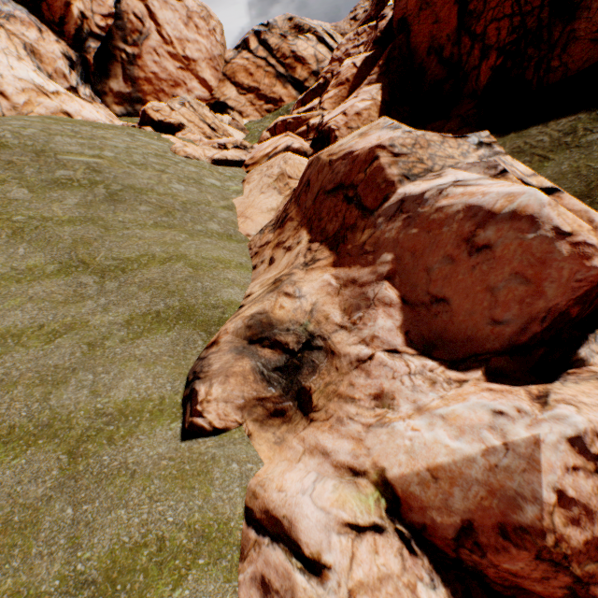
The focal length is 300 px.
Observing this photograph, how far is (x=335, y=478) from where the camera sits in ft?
18.4

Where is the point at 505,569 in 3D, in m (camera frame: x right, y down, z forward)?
(3.03, 3.98, 4.40)

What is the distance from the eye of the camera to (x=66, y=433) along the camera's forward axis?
669 centimetres

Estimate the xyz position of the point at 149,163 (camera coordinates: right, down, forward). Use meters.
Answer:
(-9.04, -8.20, 18.03)

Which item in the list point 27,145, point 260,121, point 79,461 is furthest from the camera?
point 260,121

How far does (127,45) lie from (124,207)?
109ft

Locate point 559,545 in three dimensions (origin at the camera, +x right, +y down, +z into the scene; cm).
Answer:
(349, 331, 402)

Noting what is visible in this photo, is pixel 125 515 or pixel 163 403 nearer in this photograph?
pixel 125 515

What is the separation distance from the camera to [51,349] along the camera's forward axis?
8.22 m

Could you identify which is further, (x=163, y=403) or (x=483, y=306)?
(x=163, y=403)

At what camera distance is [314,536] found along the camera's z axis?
16.2ft

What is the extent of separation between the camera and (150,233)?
42.4ft

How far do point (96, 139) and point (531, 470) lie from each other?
2484cm

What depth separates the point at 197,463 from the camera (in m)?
6.44

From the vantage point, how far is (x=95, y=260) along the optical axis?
1098 centimetres

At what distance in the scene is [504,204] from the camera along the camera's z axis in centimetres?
611

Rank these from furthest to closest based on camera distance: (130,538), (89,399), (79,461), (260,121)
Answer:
(260,121) → (89,399) → (79,461) → (130,538)

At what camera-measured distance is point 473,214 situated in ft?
21.3

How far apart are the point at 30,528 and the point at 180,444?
9.06ft

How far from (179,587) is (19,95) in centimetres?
3284

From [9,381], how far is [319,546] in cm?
820

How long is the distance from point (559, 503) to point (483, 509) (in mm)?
974

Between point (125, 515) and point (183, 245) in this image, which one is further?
point (183, 245)
